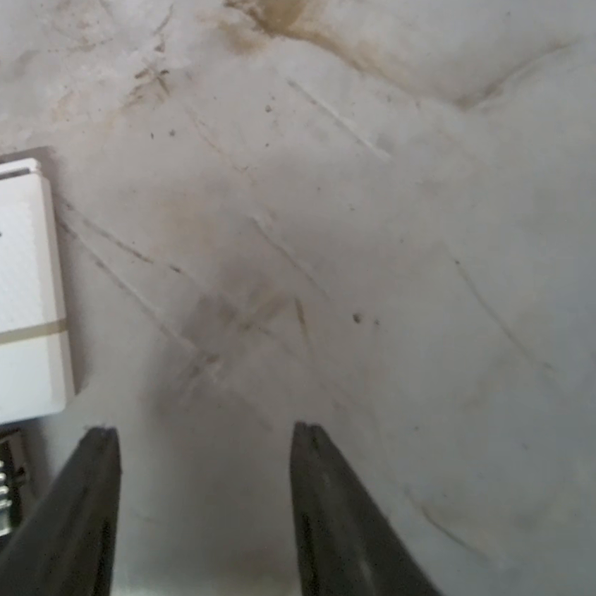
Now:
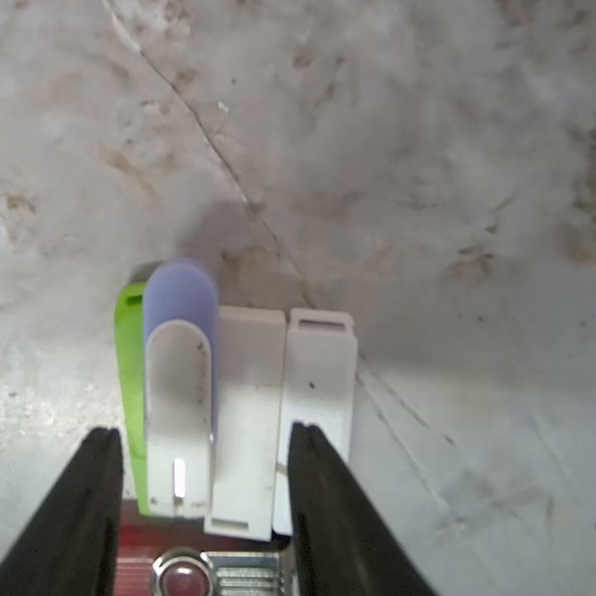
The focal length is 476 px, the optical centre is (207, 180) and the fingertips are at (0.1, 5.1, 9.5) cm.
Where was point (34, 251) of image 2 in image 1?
out of view
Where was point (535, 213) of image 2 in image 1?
[194, 22]
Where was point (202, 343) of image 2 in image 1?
out of view
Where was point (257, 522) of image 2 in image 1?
out of view
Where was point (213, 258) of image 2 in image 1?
out of view
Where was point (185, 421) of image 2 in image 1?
out of view
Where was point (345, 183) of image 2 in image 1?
[19, 46]
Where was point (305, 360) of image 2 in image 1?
out of view
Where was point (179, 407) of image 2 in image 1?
out of view
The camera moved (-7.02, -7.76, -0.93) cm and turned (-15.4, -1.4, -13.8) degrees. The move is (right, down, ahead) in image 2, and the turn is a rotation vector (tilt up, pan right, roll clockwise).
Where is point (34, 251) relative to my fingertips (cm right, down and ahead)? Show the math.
Same point in image 1: out of view, so can't triangulate
Depth by eye ≈ 13.2 cm
Right of the camera ≈ -4.8 cm
Down from the camera ≈ 1.8 cm
Offset = (right, down, depth) - fingertips = (-4.8, 1.8, 13.2) - (0.1, 5.1, 9.5) = (-4.9, -3.3, 3.7) cm
Would the fingertips close on that exact spot? no
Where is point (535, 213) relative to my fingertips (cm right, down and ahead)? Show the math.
Same point in image 1: (194, 22)
Lens distortion: small
Without the rotation = (194, 22) rotated by (15.4, 1.4, 13.8) degrees = (265, -134)
Disparity in y = -134 - 213 = -347 px
Pixels from centre = -134 - 180 = -314 px
Depth = (focal length · move down - pixels from centre · move ahead) / disparity = (476 · (-7.76) - (-314) · (-0.93)) / (-347) = (-3693.76 - 292.02) / (-347) = -3985.78 / (-347) = 11.5 cm
Right of the camera = (x - centre x) · depth / focal length = (535 - 207) · 11.5 / 476 = 7.9 cm
Down from the camera = (y - centre y) · depth / focal length = (213 - 180) · 11.5 / 476 = 0.8 cm
Offset = (right, down, depth) - fingertips = (7.9, 0.8, 11.5) - (0.1, 5.1, 9.5) = (7.8, -4.3, 2.0) cm
Would the fingertips close on that exact spot? no
